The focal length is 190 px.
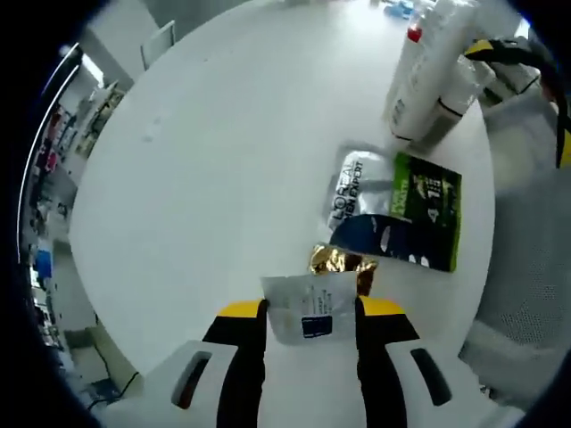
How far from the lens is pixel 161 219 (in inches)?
8.04

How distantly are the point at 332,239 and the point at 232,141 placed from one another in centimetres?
17.0

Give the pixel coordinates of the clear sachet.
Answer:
(310, 312)

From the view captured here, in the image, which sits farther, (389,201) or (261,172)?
(261,172)

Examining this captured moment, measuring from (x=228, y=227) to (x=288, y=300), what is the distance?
0.106 m

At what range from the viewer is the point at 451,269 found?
15.1 centimetres

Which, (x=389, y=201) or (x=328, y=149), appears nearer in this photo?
(x=389, y=201)

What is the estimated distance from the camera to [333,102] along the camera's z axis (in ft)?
0.686

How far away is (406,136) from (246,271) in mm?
205

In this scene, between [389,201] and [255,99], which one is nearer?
[389,201]

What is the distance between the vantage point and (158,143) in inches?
9.43

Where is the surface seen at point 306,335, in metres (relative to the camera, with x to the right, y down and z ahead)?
(0.002, 0.090, 0.126)

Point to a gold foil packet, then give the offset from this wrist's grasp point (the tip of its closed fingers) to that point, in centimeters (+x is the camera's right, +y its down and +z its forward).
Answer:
(341,261), offset (3.7, -1.1, 4.5)

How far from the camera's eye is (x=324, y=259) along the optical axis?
0.172 metres

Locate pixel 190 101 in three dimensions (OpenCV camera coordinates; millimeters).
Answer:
(-209, -219, 252)

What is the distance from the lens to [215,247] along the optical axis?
7.34 inches

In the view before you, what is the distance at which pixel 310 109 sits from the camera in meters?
0.210

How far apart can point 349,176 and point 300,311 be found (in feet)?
0.438

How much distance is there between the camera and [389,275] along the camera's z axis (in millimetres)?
161
